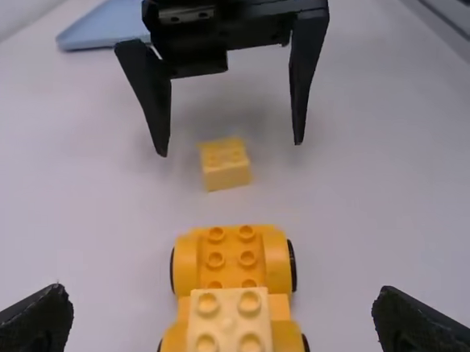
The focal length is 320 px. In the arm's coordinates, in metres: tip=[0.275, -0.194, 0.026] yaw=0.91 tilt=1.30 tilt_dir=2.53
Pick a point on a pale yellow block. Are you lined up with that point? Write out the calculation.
Pale yellow block: at (229, 326)
Spot straight below the gripper: (233, 342)
Gap right in the image ≈ -0.001 m
Gap up in the image ≈ 0.006 m
Image right, in the arm's axes = (cos(yaw), sin(yaw)) = (cos(0.91), sin(0.91)) = (0.614, 0.790)
Image up, in the arm's axes = (-sin(yaw), cos(yaw)) = (-0.790, 0.614)
Move = gap right × image right + gap up × image up = -0.001 × (0.614, 0.790) + 0.006 × (-0.790, 0.614) = (-0.005, 0.003) m
Target = tip + move = (0.275, -0.194) + (-0.005, 0.003) = (0.270, -0.191) m
Length of the move = √((-0.005)² + 0.003²) = 0.006 m
Lined up (within 0.02 m)? 0.006 < 0.02, so yes
